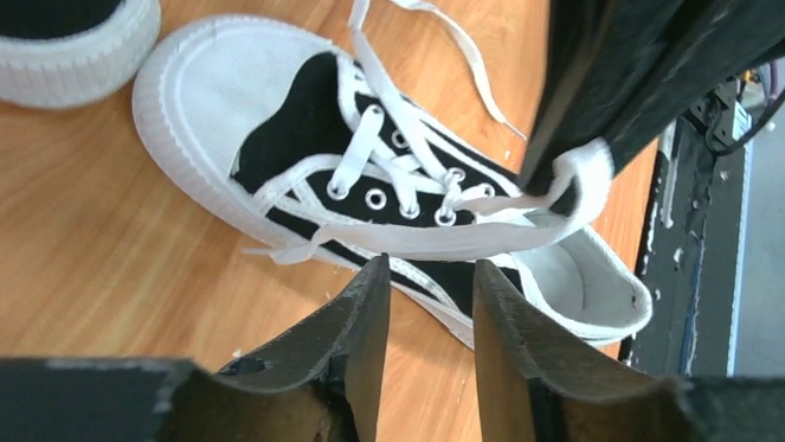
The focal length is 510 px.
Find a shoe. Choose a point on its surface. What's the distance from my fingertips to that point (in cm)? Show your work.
Where the fingertips would meet: at (431, 268), depth ≈ 14.9 cm
Shoe: at (282, 130), depth ≈ 20.6 cm
Forward = object depth - fingertip depth = 20.6 - 14.9 = 5.7 cm
Right of the fingertips ≈ -6.1 cm
Down from the fingertips ≈ -4.8 cm
Distance = √(forward² + right² + down²) = √(5.7² + (-6.1)² + (-4.8)²) = 9.6 cm
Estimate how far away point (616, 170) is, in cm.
11.1
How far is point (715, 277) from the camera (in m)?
0.430
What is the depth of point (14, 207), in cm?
18.6
